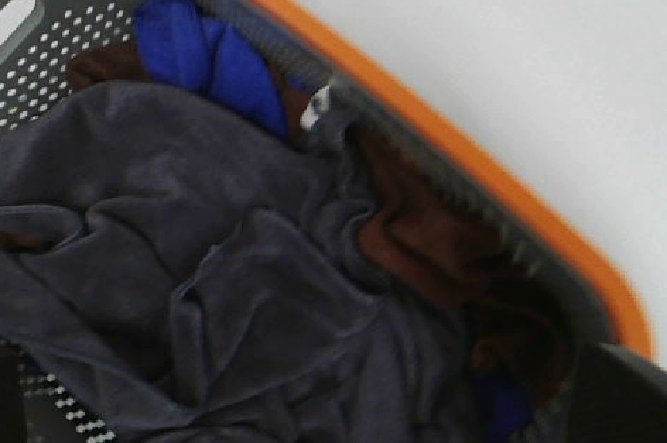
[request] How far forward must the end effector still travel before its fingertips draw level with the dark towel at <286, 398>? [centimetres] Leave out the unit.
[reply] 24.7
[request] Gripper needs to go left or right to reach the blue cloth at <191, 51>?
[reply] left
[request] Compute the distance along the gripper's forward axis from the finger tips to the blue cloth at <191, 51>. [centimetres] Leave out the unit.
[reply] 32.4
